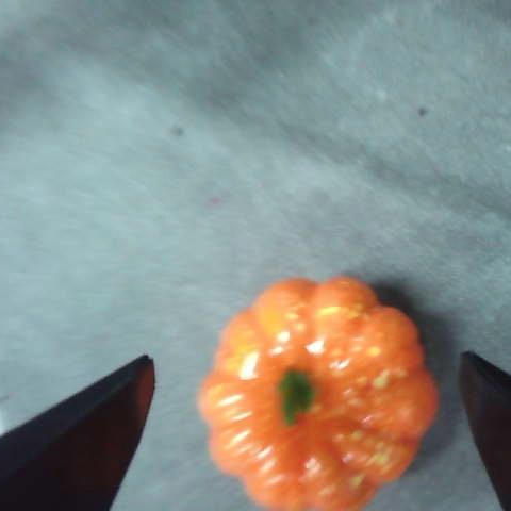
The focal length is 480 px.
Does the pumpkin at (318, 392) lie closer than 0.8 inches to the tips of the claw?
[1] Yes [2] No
2

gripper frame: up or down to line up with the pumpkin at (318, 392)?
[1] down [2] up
1

